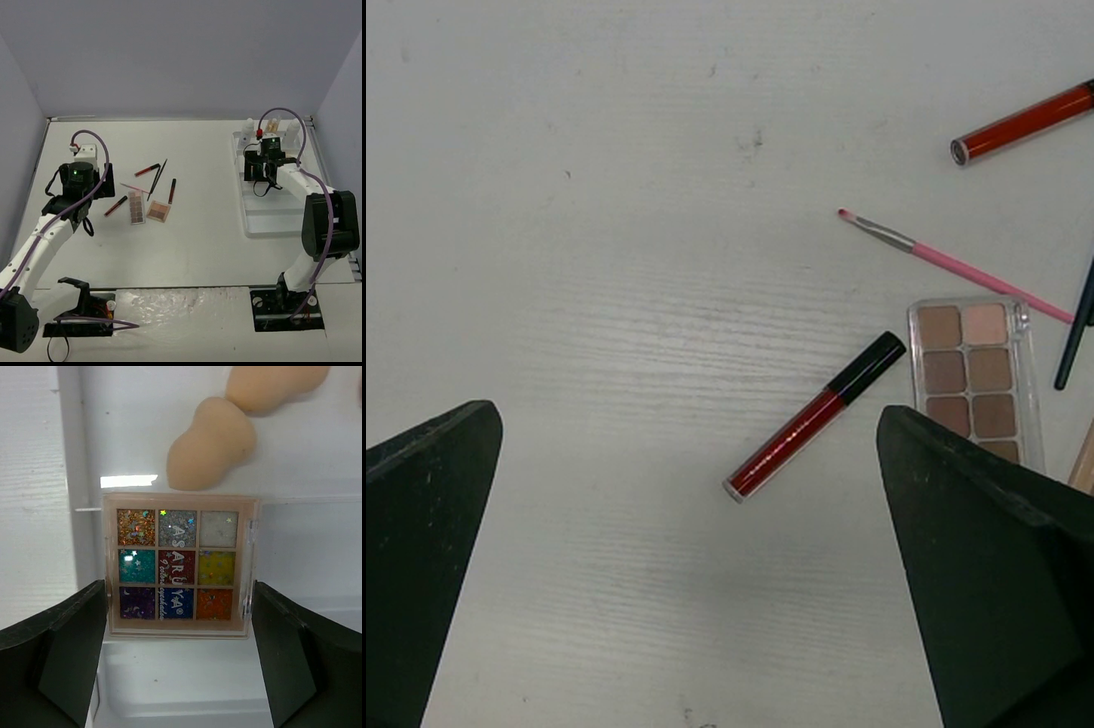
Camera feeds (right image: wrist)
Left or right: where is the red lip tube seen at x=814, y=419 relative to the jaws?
right
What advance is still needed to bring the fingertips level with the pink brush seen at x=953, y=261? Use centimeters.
approx. 13.9cm
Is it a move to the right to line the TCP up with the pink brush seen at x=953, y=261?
yes
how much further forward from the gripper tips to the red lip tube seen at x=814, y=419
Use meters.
approx. 0.075m
